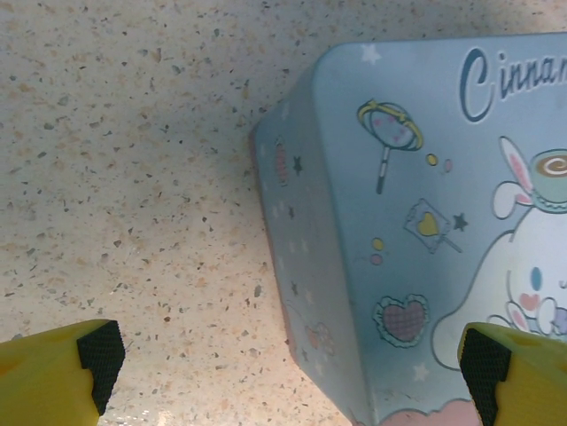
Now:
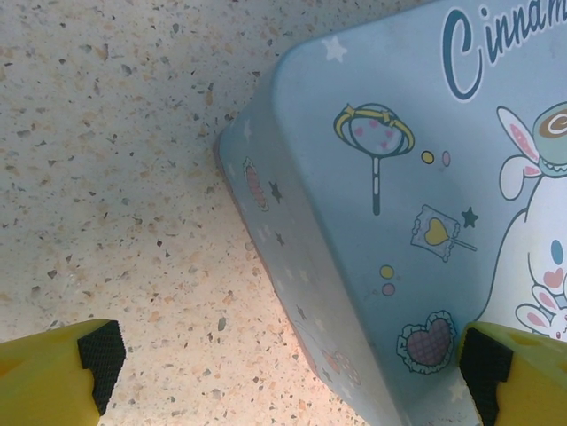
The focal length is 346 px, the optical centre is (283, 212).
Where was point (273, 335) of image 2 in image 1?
hidden
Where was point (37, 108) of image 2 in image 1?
[105, 104]
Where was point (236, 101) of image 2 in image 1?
[268, 96]
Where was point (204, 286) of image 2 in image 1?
[242, 257]
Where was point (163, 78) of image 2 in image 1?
[206, 76]
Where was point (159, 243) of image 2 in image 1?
[204, 219]
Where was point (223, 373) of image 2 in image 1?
[258, 333]
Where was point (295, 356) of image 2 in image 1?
hidden
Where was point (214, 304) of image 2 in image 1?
[251, 273]
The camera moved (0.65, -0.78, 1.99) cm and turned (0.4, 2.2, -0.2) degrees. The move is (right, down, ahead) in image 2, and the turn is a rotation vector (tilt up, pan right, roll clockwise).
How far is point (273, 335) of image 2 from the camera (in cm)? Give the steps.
Same point in image 1: hidden, so can't triangulate
Depth ≈ 15.0 cm
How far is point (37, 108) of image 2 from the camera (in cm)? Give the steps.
Same point in image 1: (105, 104)
Lens distortion: small
Corrected for the turn = (105, 104) rotated by (-0.4, -2.2, 0.2) degrees = (89, 104)
Parallax in x = 89 - 37 = 52 px
Pixels from centre = 89 - 283 = -194 px
Depth = (focal length · move right - pixels from centre · move ahead) / parallax = (346 · 0.65 - (-194) · 1.99) / 52 = (224.9 - (-386.06)) / 52 = 610.96 / 52 = 11.7 cm
